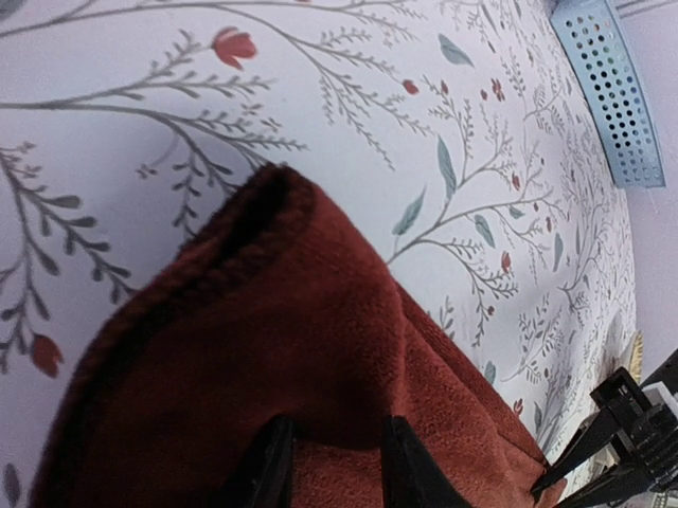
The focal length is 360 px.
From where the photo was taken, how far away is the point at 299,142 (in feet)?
0.36

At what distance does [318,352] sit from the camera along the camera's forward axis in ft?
0.32

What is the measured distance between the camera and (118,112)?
0.257ft

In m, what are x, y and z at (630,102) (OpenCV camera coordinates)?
(0.368, -0.184, 0.320)

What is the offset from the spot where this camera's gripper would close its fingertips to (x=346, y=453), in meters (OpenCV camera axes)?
(0.003, 0.016, 0.013)

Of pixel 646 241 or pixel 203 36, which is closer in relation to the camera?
pixel 203 36

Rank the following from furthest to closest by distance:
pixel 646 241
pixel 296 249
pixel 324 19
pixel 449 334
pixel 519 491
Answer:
pixel 646 241, pixel 519 491, pixel 449 334, pixel 324 19, pixel 296 249

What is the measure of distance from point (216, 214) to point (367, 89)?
7.8 centimetres

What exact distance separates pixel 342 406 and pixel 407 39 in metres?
0.16

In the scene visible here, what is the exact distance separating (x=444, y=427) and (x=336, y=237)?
3.51 inches

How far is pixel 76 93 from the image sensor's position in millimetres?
71

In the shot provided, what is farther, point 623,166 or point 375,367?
point 623,166

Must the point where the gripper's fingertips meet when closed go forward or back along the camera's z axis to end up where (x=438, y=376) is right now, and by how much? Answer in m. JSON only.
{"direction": "forward", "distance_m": 0.038}

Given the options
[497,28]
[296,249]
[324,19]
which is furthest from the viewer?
[497,28]

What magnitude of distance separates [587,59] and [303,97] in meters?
0.42

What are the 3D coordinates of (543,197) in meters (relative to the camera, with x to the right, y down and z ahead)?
(0.146, -0.036, 0.223)

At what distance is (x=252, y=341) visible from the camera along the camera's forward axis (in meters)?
0.09

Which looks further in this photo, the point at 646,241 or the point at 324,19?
the point at 646,241

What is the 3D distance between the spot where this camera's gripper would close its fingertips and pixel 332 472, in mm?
25

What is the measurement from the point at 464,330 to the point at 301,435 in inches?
3.53

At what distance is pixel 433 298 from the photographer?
14.2cm

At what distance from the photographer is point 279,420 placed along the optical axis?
0.287 feet

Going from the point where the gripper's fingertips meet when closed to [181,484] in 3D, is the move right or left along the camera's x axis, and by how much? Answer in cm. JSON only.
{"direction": "left", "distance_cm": 4.4}

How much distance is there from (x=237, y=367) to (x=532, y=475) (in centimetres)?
22.5

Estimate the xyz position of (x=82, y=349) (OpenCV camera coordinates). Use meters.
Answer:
(-0.061, 0.024, 0.070)

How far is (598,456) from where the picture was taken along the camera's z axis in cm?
32.9

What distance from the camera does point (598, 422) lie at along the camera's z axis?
0.589 ft
